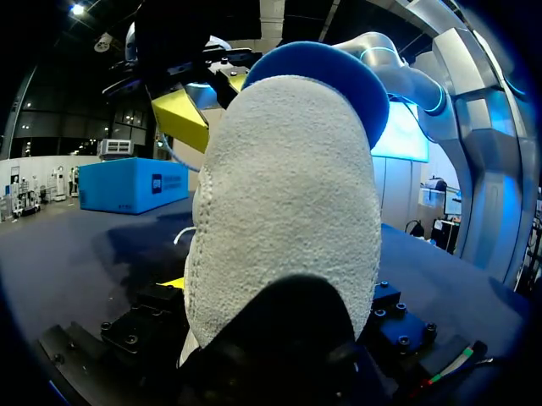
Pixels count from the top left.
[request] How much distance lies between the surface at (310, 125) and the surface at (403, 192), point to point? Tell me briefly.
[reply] Just about 283.9 cm.
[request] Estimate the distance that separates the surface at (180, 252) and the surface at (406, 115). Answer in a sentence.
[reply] They're about 217.5 cm apart.
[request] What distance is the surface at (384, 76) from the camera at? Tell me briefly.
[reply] 28.4 cm from the camera.
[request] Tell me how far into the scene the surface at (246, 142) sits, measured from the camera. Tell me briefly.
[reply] Maybe 6.3 cm.
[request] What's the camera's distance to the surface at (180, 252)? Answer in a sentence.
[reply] I'd say 20.6 cm.
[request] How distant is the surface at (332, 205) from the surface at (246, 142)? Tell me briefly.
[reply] Looks like 3.8 cm.
